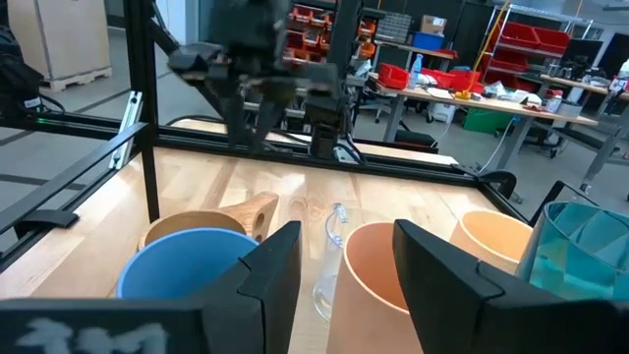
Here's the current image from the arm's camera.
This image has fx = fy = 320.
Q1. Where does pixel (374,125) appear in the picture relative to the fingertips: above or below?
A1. above

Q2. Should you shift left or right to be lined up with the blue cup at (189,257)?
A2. left

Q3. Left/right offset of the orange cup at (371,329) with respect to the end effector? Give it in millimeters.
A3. 18 mm to the right

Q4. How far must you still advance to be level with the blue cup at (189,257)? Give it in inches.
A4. 3.2 in

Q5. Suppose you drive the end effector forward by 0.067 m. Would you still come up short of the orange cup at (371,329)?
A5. no

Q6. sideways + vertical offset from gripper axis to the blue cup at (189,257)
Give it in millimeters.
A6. 94 mm to the left and 67 mm down

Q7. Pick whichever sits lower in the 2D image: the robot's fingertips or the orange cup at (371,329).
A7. the orange cup at (371,329)

